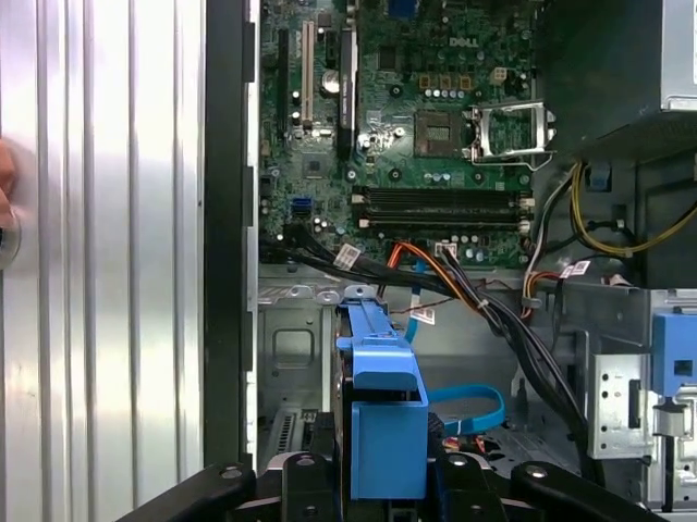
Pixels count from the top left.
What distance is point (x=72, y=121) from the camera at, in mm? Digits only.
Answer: 387
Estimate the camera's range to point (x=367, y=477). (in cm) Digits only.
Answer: 11.3
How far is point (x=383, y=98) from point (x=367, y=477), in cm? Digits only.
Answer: 34.0
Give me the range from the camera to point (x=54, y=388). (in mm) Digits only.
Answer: 388
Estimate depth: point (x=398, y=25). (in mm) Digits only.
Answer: 383
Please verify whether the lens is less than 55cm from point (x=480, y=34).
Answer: Yes.
